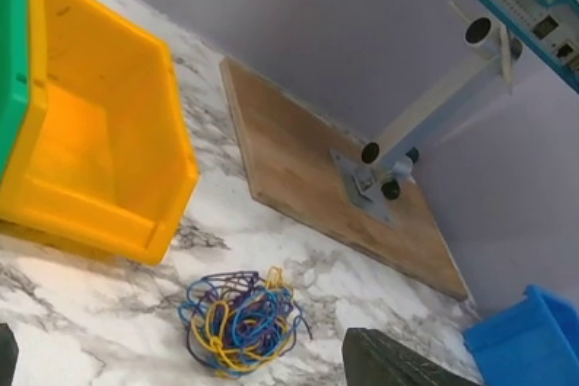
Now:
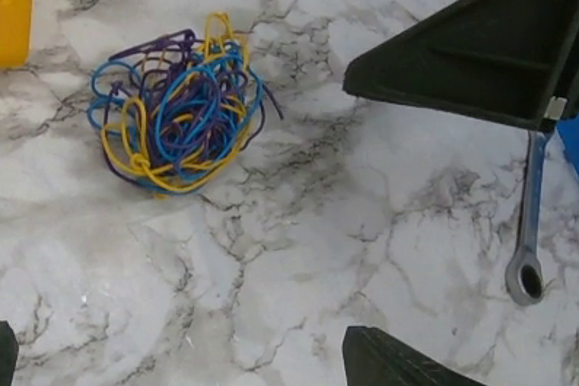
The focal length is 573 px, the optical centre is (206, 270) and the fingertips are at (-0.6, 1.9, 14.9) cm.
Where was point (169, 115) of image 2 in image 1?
[242, 317]
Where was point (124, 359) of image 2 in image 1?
out of view
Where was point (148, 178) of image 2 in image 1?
[218, 355]
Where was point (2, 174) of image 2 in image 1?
[122, 329]
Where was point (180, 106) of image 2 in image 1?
[248, 313]
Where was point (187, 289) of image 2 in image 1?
out of view
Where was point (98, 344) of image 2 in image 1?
out of view
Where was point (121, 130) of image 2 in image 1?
[206, 321]
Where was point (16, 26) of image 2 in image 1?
[163, 243]
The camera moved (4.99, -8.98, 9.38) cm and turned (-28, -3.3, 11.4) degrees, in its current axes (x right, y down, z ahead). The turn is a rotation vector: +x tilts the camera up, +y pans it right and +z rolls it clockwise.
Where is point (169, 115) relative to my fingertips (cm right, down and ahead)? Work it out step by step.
Match in image 1: (242, 317)
Lens distortion: small
With the camera's turn undone = (242, 317) rotated by (28, 3.3, -11.4) degrees = (260, 12)
Parallax in y = 12 − 115 = -103 px
Pixels from centre = 12 − 270 = -258 px
Depth = (focal length × move down − pixels from centre × move ahead) / parallax = (573 × (-8.98) − (-258) × 9.38) / (-103) = (-5145.54 − (-2420.04)) / (-103) = -2725.5 / (-103) = 26.5 cm
Right of the camera = (x − centre x) × depth / focal length = (169 − 206) × 26.5 / 573 = -1.7 cm
Down from the camera = (y − centre y) × depth / focal length = (115 − 270) × 26.5 / 573 = -7.2 cm
Offset = (right, down, depth) − fingertips = (-1.7, -7.2, 26.5) − (-0.6, 1.9, 14.9) = (-1.1, -9.1, 11.6) cm
Would closing now pinch that exact spot? no
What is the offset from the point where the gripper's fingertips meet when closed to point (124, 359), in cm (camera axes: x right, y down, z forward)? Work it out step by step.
Match in image 1: out of view, so can't triangulate
Depth ≈ 26.6 cm
Right of the camera = (x − centre x) × depth / focal length = (124 − 206) × 26.6 / 573 = -3.8 cm
Down from the camera = (y − centre y) × depth / focal length = (359 − 270) × 26.6 / 573 = 4.1 cm
Offset = (right, down, depth) − fingertips = (-3.8, 4.1, 26.6) − (-0.6, 1.9, 14.9) = (-3.2, 2.2, 11.7) cm
Would closing now pinch that exact spot? no
